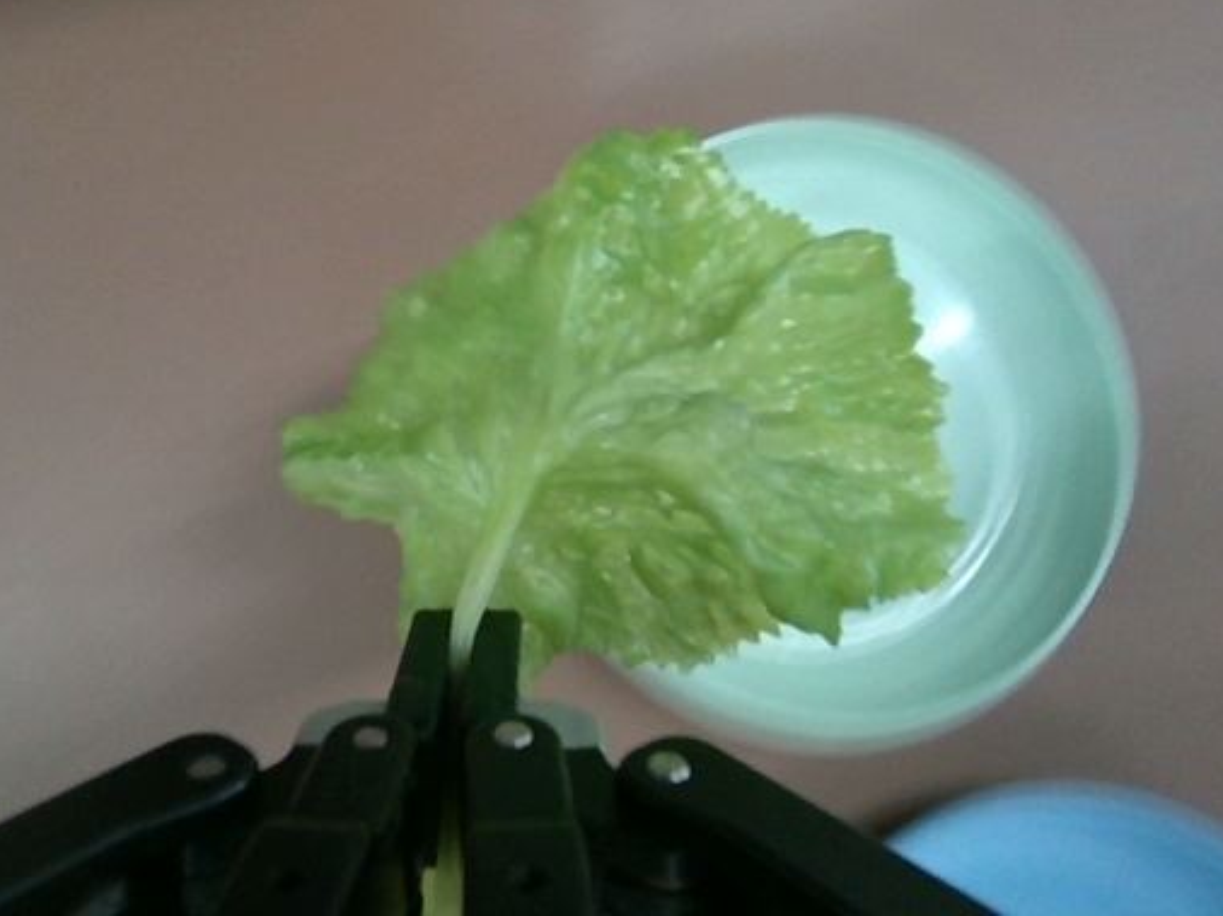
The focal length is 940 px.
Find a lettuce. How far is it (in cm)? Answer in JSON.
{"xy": [641, 426], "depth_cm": 17.0}
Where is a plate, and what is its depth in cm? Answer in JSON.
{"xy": [1023, 341], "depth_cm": 31.9}
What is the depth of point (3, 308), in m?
0.317
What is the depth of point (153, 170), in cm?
32.7
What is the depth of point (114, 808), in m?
0.104
